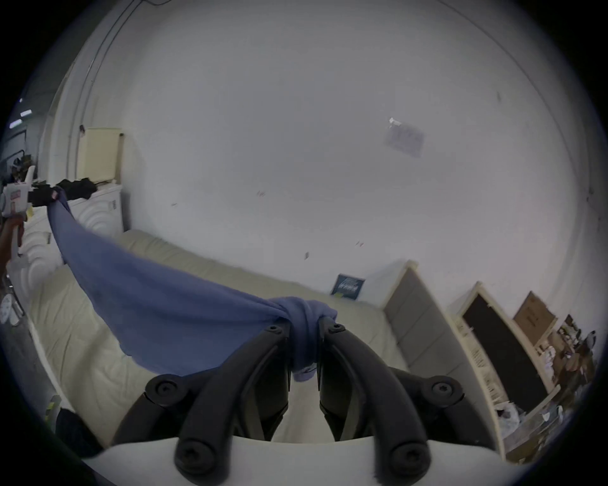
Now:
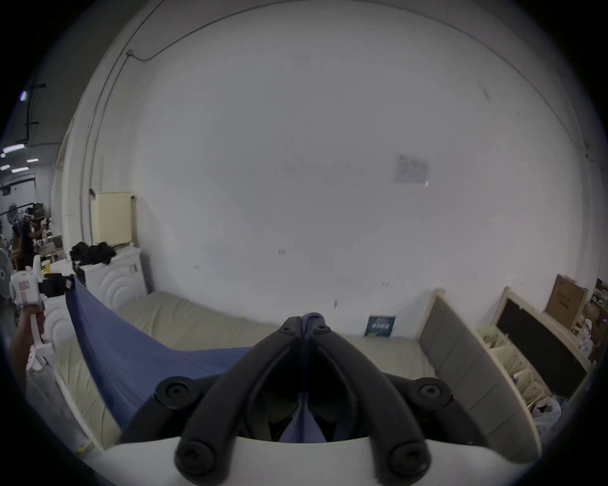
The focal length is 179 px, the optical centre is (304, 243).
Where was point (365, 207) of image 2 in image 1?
[352, 163]
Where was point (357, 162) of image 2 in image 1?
[352, 119]
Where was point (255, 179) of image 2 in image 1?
[247, 119]
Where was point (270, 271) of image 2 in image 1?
[247, 212]
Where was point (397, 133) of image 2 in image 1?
[399, 103]
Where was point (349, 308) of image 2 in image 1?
[320, 263]
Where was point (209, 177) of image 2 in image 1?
[202, 113]
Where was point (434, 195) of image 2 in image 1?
[424, 170]
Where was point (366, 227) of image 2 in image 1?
[349, 184]
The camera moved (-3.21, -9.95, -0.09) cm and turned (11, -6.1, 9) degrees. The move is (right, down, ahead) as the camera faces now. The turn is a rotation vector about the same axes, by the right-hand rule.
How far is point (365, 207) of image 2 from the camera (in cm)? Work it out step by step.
Same point in image 1: (352, 163)
Lens distortion: too large to triangulate
Estimated depth ≈ 89.5 cm
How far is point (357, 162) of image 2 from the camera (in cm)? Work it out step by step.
Same point in image 1: (352, 119)
Lens distortion: too large to triangulate
Estimated depth ≈ 84.7 cm
